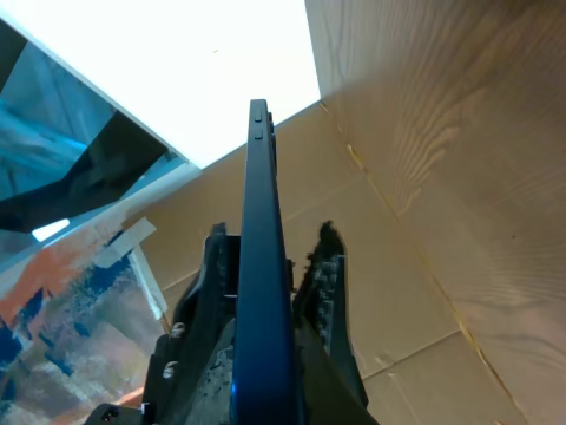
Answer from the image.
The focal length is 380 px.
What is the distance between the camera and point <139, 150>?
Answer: Approximately 80cm
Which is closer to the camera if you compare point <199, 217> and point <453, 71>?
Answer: Point <453, 71>
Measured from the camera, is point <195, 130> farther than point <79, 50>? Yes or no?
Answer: Yes
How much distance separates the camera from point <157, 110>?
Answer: Approximately 68cm
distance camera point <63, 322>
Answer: Approximately 87cm
